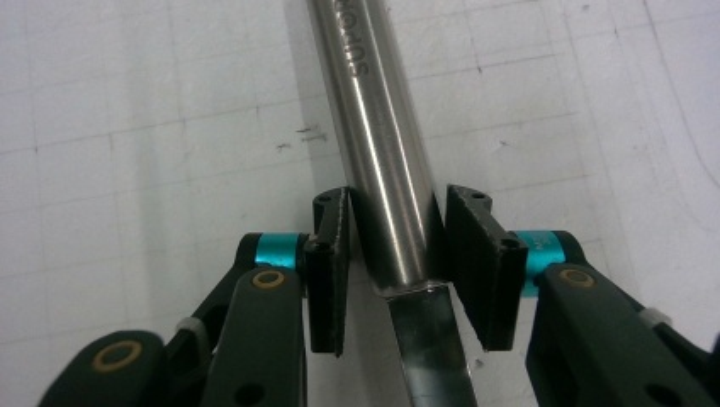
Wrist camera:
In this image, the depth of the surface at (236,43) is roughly 119 mm.
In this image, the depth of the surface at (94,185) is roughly 115 mm.
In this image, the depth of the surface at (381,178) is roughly 87 mm.
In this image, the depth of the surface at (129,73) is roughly 119 mm.
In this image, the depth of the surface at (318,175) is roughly 113 mm.
